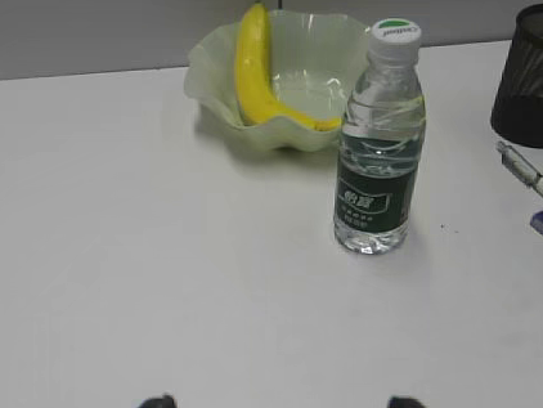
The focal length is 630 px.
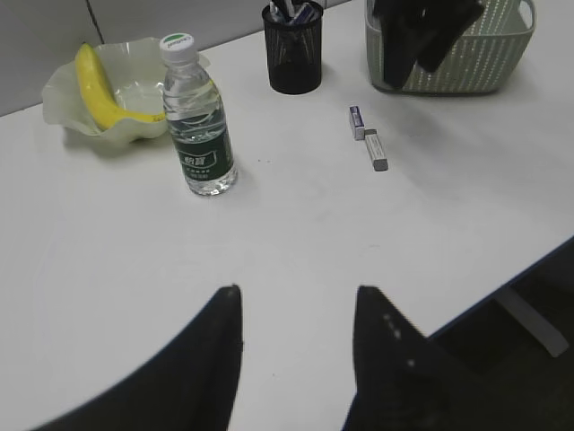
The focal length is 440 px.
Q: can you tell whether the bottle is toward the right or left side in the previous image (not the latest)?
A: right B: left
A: A
